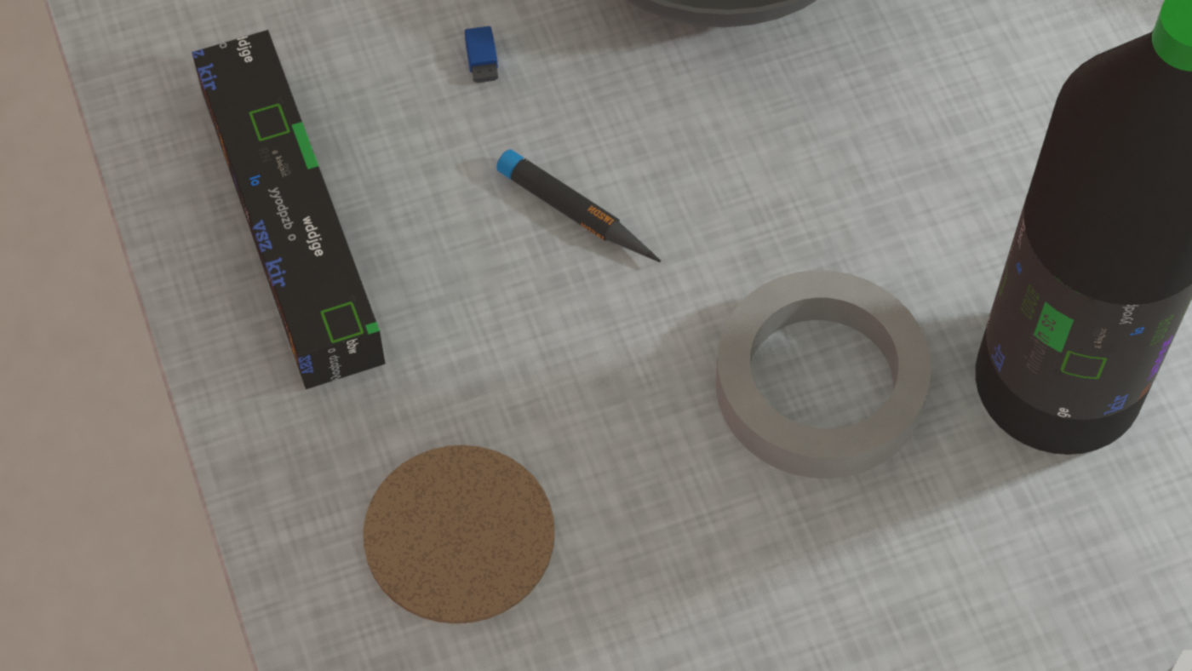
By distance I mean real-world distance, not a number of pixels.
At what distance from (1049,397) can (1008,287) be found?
64 mm

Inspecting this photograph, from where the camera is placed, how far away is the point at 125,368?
2.198 metres

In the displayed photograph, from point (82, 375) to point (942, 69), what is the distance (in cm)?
115.2

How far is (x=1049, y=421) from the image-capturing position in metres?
1.145

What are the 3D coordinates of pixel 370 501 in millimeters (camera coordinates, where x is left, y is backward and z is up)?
(113, -1154, -84)

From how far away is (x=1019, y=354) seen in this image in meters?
1.115

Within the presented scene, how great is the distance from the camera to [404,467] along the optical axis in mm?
1163

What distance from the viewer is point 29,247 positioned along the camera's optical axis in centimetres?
226.3

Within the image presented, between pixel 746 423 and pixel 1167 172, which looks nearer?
pixel 1167 172

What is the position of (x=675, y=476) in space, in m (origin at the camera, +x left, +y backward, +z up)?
(-0.040, -1.165, -0.072)

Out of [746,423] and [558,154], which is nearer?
[746,423]

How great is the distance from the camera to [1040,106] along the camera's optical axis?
4.184 feet

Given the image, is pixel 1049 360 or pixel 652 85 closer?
pixel 1049 360

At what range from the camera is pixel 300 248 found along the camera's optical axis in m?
1.186

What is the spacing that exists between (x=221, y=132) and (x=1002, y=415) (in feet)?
1.430

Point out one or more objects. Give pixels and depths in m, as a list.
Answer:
- box [289, 210]: 1.197 m
- coaster [459, 534]: 1.145 m

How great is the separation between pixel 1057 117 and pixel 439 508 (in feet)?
1.211

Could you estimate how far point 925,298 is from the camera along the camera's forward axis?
1216mm
